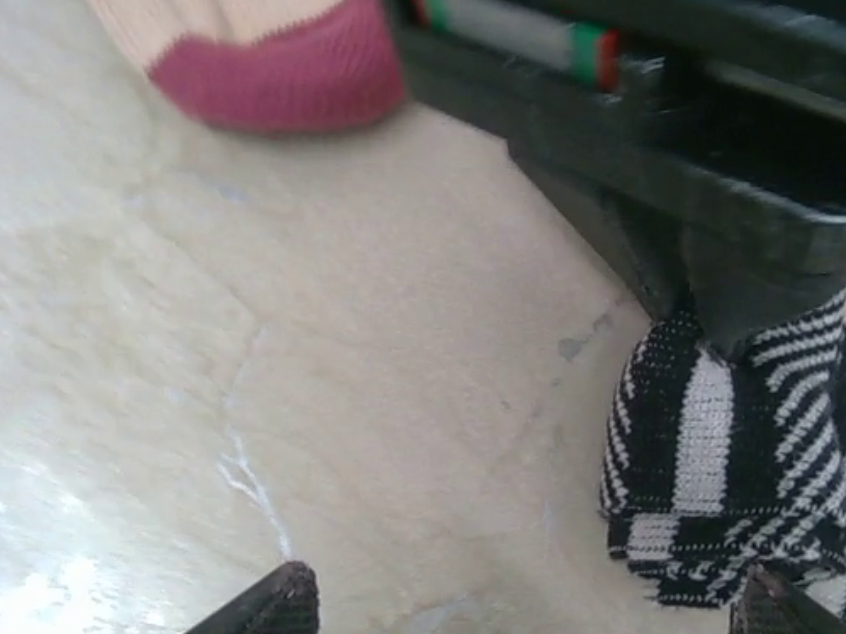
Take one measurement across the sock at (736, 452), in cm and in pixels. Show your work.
Physical size ~ 5.1 cm
Edges: (605, 458), (839, 448)
Apparent size = sqrt((839 - 605)**2 + (458 - 448)**2) = 234 px
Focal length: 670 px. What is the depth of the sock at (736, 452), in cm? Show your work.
Depth = focal length * physical size / apparent size = 670 * 5.1 / 234 = 14.6 cm
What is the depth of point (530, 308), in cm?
17.7
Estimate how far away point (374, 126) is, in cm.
18.2
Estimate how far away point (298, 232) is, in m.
0.169
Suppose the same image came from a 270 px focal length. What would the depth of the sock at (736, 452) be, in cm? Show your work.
Depth = focal length * physical size / apparent size = 270 * 5.1 / 234 = 5.9 cm
